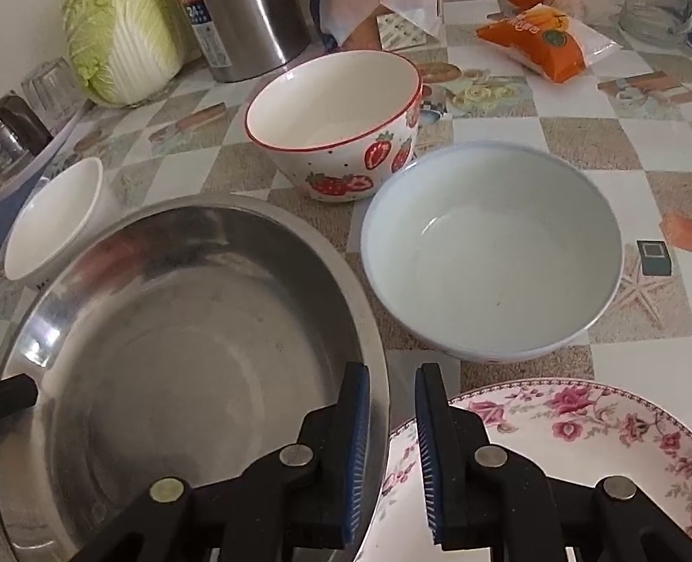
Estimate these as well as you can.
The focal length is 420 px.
the spot at (136, 342)-the spot at (429, 451) closer to camera: the spot at (429, 451)
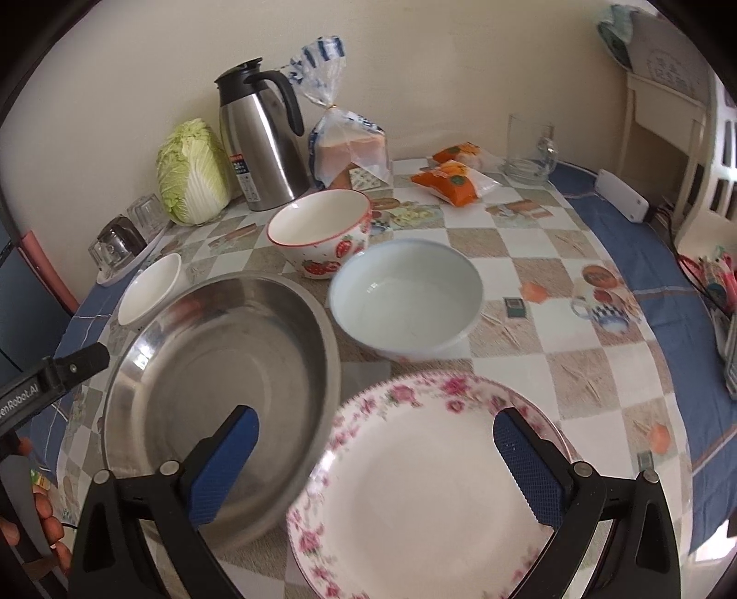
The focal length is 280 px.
the spot at (300, 519)-the spot at (238, 192) closer to camera: the spot at (300, 519)
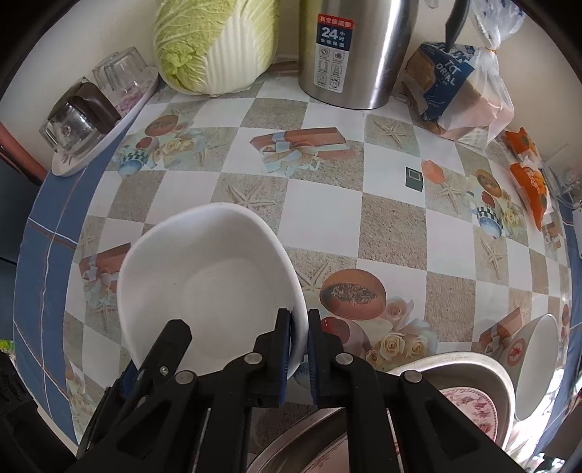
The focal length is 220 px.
the spot at (438, 175)-the spot at (333, 287) closer to camera: the spot at (333, 287)
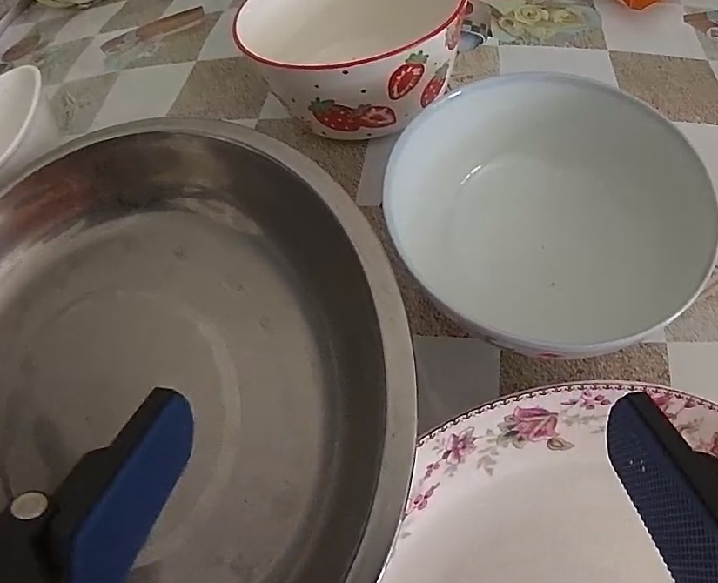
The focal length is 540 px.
the spot at (115, 570)-the spot at (147, 238) closer to camera: the spot at (115, 570)
